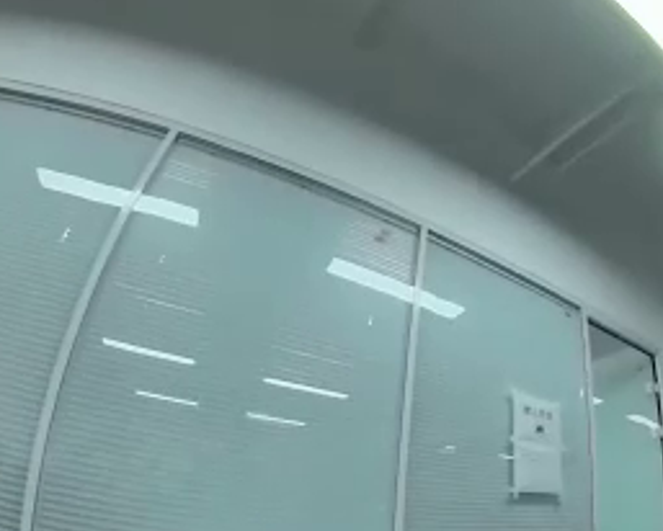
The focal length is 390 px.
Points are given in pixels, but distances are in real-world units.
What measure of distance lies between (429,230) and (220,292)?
1007 mm

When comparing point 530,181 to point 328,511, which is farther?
point 530,181

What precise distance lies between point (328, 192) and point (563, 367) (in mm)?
1497

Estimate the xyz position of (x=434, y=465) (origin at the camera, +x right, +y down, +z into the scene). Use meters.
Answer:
(0.359, 0.750, 1.310)

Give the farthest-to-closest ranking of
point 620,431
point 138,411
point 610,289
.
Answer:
1. point 610,289
2. point 620,431
3. point 138,411

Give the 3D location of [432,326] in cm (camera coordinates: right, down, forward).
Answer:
(42.3, 25.1, 164.7)

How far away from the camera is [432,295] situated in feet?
5.69

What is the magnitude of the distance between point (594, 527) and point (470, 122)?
2639 millimetres

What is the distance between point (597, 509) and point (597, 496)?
0.07 meters

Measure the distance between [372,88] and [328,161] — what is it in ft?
2.38

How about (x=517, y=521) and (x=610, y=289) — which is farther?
(x=610, y=289)

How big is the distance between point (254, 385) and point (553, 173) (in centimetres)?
257.0

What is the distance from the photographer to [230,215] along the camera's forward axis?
1.63 meters

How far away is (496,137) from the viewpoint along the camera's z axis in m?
2.63

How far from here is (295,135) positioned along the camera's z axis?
1.95m

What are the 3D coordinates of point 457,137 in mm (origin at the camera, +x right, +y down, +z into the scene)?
(735, -830, 2439)

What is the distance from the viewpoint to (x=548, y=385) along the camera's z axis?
1.69 meters

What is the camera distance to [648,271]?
8.815ft

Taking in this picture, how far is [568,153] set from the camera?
2602 mm

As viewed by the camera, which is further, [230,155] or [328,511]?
[230,155]

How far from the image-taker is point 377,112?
7.427 ft

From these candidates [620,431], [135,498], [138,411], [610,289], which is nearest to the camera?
[135,498]

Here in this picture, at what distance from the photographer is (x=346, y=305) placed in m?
1.57
